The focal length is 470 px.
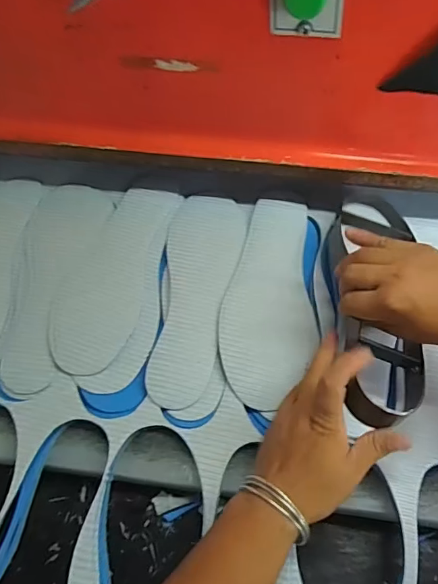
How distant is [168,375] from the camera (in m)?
0.468

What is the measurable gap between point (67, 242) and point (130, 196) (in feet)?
0.310

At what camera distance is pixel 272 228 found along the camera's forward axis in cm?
53.9

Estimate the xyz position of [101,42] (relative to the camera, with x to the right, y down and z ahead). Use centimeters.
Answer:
(-10.9, -23.6, 46.9)

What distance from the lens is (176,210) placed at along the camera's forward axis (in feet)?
1.867

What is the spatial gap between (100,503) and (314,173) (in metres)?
0.385

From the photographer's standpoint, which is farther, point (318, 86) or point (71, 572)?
point (318, 86)

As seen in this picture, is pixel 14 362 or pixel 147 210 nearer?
pixel 14 362

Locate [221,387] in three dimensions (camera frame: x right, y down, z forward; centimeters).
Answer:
(0.3, 9.3, 45.4)

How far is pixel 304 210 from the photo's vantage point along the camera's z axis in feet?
1.810

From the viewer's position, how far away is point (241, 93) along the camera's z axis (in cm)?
46.5

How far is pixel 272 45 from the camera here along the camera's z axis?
42.2cm

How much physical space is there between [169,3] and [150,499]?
454 mm

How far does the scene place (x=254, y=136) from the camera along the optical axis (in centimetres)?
49.5

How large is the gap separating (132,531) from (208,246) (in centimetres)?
29.6

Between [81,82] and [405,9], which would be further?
[81,82]

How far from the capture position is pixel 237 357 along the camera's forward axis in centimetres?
46.8

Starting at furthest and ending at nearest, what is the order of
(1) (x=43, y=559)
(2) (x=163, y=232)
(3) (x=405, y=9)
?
(2) (x=163, y=232) → (1) (x=43, y=559) → (3) (x=405, y=9)

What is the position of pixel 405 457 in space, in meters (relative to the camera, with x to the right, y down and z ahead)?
(0.161, 0.143, 0.386)

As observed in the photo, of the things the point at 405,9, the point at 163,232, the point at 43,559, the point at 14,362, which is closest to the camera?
the point at 405,9

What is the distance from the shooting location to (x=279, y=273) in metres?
0.512

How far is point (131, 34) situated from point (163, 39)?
0.031 m

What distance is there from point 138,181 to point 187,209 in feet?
0.247
